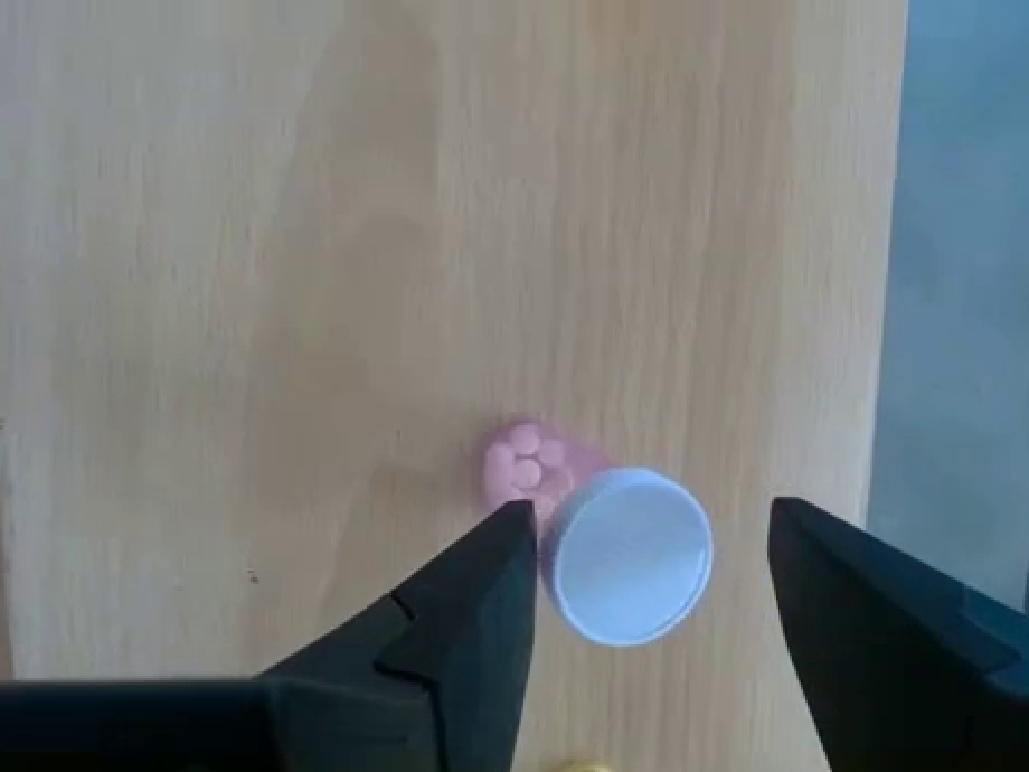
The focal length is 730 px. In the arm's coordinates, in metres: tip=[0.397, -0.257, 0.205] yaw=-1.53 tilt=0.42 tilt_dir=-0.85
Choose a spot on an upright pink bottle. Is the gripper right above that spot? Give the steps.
Upright pink bottle: pixel (526, 466)
Going straight down, the gripper lands at: (661, 523)
Offset right in the image ~ -0.008 m
Offset up in the image ~ -0.002 m
Image right, in the arm's axes = (cos(yaw), sin(yaw)) = (cos(-1.53), sin(-1.53)) = (0.041, -0.999)
Image up, in the arm's axes = (-sin(yaw), cos(yaw)) = (0.999, 0.041)
Move = offset right * image right + offset up * image up = -0.008 * (0.041, -0.999) + (-0.002) * (0.999, 0.041) = (-0.002, 0.008) m
Target = tip + move = (0.397, -0.257) + (-0.002, 0.008) = (0.395, -0.249) m
Distance to move = sqrt((-0.002)**2 + 0.008**2) = 0.008 m
Lined up (within 0.02 m)? 0.008 < 0.02, so yes
